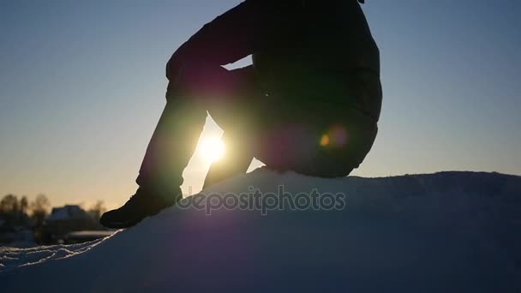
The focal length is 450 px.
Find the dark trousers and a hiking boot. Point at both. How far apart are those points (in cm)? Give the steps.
Dark trousers: pixel (253, 129), depth: about 162.0 cm
Hiking boot: pixel (139, 208), depth: about 156.5 cm
Difference across the image: about 47.8 cm
Depth difference = 162.0 - 156.5 = 5.5 cm
Straight-line distance = sqrt(difference across the image^2 + depth difference^2) = sqrt(47.8^2 + 5.5^2) = 48.1 cm
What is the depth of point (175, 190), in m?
1.59
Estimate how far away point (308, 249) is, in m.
1.17
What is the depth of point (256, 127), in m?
1.61
